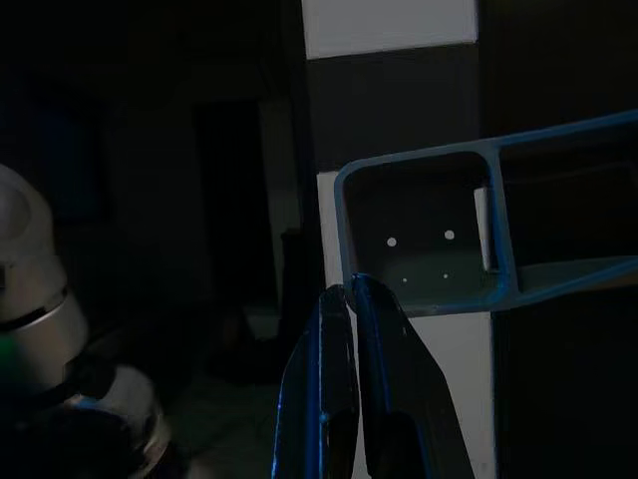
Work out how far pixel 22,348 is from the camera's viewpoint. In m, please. 0.251 meters
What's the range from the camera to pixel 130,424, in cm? 29.1 centimeters
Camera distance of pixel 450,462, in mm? 62 millimeters
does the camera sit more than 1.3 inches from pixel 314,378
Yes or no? yes
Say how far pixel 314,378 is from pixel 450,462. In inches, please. 1.0 inches
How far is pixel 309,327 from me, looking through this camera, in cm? 8.4 centimeters
